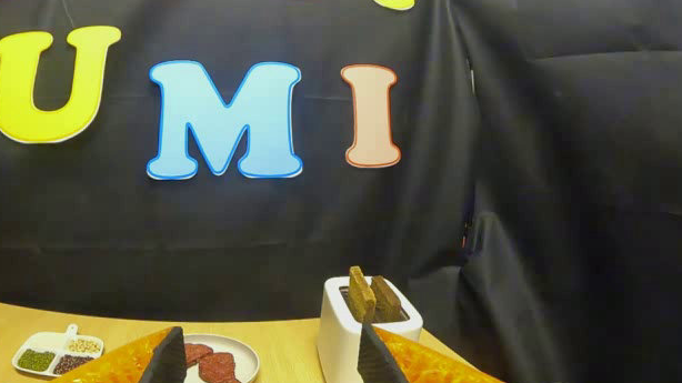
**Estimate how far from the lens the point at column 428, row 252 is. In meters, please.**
Around 1.007 meters

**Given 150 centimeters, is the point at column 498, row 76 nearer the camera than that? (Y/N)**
Y

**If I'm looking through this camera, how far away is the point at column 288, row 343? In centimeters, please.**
Around 62.9 centimeters

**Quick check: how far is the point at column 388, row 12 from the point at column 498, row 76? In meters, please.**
Around 0.389 meters

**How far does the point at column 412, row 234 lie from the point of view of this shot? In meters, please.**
Around 1.015 meters

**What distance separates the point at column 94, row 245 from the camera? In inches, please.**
Around 25.7 inches

